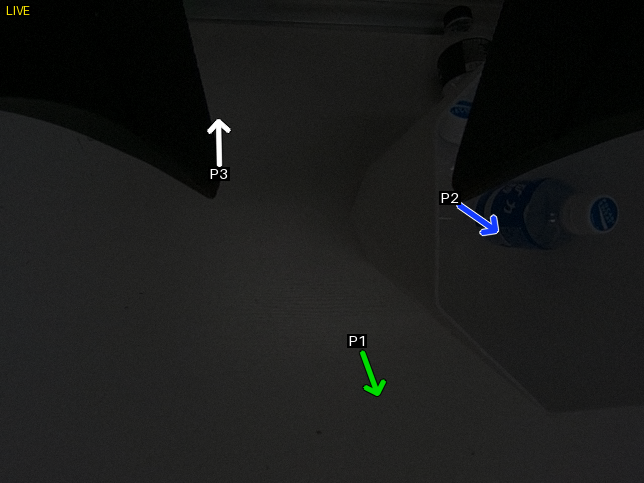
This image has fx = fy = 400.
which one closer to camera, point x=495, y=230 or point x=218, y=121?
point x=495, y=230

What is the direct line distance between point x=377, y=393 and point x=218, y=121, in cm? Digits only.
37.2

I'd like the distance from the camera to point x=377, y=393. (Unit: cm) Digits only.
48.2

